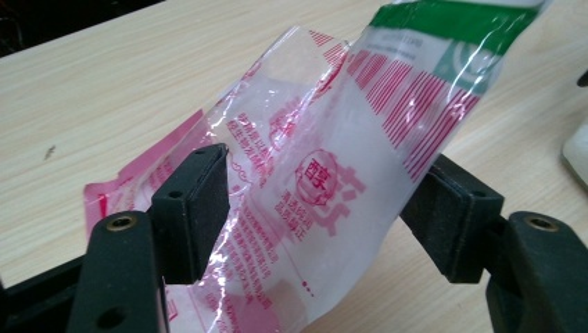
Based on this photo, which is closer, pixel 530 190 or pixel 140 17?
pixel 530 190

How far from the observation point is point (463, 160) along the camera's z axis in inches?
7.72

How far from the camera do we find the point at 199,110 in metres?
0.257

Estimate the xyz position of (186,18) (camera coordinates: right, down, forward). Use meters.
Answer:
(-0.131, -0.181, 0.366)

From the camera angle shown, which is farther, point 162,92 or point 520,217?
point 162,92

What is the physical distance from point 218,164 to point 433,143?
0.197 ft

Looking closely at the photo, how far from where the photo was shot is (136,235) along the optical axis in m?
0.067

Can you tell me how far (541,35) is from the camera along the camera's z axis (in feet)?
0.865

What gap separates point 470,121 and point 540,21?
0.155m

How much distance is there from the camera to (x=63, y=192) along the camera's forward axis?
0.725ft

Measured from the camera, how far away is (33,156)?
249mm

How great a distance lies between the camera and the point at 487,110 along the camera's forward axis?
0.219 metres

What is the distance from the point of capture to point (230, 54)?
305 millimetres

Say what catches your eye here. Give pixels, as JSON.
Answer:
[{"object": "bag", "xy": [359, 139]}]

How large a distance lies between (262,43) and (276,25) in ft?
0.120

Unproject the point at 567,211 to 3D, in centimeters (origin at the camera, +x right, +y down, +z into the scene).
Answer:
(15.4, 2.5, 16.8)

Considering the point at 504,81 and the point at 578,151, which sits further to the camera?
the point at 504,81

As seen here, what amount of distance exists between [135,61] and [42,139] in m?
0.118
